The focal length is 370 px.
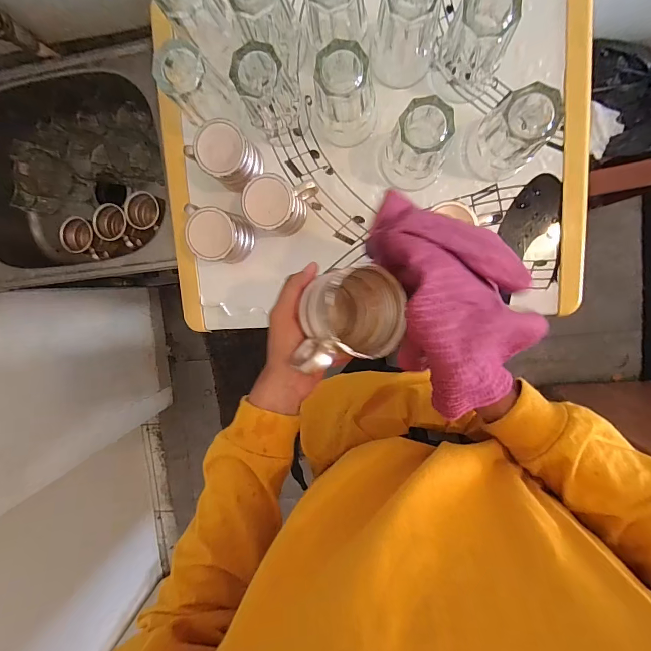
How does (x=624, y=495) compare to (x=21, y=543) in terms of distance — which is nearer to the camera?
(x=624, y=495)

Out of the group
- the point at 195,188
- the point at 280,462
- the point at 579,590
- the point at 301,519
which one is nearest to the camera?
the point at 579,590

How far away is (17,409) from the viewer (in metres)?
0.863

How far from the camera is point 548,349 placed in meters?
1.370

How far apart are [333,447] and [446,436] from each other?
127 mm

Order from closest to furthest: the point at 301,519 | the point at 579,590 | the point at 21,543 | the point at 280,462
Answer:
the point at 579,590 → the point at 301,519 → the point at 280,462 → the point at 21,543

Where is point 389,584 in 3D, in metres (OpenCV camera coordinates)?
(0.037, 0.149, 0.214)

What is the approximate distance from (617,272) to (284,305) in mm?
1493

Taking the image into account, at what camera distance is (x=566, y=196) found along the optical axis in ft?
1.748

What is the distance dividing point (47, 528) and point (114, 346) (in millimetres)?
654

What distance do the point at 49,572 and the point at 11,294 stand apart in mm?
972

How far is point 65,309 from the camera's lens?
0.971m

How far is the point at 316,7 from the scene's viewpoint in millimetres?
431

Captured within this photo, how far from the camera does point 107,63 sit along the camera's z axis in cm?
66.5

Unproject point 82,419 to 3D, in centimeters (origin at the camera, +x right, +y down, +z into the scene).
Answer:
(-69.2, 26.6, 105.8)

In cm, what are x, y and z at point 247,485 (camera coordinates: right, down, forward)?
(-7.2, 14.7, 34.1)

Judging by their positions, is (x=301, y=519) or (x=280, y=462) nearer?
(x=301, y=519)

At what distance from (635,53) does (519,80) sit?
0.555 meters

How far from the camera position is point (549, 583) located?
0.707 feet

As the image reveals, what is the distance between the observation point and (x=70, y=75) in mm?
690

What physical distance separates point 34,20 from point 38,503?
129.2cm

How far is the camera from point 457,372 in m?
0.285
